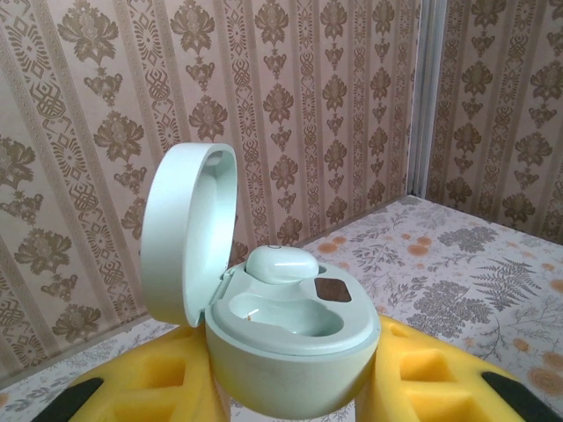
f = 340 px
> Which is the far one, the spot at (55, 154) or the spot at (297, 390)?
spot at (55, 154)
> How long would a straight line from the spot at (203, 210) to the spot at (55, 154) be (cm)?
46.8
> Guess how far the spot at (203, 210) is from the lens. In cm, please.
9.6
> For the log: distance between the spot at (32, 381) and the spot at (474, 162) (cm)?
95.3
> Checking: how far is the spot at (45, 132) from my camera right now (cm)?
44.4
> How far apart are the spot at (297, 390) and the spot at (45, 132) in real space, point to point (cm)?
51.4
